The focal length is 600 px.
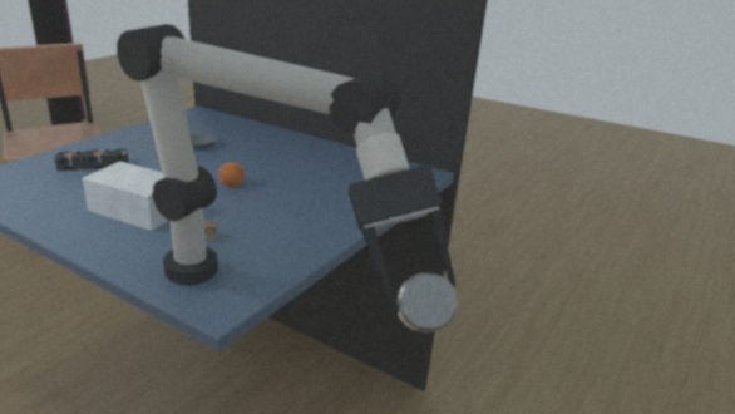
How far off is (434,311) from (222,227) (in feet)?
2.09

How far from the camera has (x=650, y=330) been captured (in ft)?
8.18

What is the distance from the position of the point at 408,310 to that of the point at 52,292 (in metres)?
2.07

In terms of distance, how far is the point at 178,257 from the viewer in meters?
1.11

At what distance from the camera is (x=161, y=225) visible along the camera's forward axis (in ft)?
4.33

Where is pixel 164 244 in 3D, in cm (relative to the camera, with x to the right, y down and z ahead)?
(-43.4, 7.8, 124.6)

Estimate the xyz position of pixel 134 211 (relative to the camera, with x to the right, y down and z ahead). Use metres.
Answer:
(-0.518, 0.009, 1.293)

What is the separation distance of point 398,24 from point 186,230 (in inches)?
34.68

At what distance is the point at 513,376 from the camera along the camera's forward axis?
2.16 m

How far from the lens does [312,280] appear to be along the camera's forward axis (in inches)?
47.09

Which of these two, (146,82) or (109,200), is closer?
(146,82)

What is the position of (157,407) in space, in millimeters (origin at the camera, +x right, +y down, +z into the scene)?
(-685, 653, 1864)

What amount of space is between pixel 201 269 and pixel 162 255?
0.486ft

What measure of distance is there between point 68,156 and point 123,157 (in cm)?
14.4

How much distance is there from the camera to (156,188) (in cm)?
105.2

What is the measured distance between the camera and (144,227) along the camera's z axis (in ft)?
4.26

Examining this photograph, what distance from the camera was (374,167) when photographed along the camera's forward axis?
0.91 m

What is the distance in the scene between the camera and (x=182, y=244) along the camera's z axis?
1094 millimetres

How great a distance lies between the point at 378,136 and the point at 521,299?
1892mm
